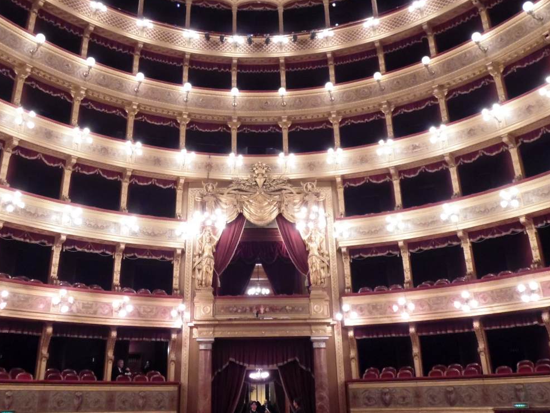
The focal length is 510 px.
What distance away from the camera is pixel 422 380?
50.7ft

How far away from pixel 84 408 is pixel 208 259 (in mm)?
5790

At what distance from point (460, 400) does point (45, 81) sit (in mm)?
16703

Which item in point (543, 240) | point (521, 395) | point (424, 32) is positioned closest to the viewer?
point (521, 395)

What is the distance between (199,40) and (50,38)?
18.9ft

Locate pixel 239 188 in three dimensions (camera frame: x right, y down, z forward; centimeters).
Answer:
(-126, -63, 1805)

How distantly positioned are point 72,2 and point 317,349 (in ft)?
49.2

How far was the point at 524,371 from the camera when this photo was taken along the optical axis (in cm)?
1431

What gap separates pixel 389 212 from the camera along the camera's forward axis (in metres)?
18.0

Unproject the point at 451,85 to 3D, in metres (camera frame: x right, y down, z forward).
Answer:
(6.37, -4.35, 18.37)

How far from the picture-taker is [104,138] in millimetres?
17650

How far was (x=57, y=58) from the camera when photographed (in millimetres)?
17320

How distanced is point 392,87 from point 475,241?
6565 mm

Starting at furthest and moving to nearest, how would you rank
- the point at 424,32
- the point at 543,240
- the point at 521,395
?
the point at 424,32 > the point at 543,240 > the point at 521,395

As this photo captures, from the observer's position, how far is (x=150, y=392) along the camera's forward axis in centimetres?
1563

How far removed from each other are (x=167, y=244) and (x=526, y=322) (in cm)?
1156

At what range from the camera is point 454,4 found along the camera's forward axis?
1849 cm

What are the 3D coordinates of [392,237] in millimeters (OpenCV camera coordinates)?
(4062, 1057, 17713)

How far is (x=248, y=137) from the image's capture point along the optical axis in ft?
68.8

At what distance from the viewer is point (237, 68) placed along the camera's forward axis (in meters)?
21.1

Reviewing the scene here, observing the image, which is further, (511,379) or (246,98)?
(246,98)

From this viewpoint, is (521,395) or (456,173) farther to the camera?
(456,173)
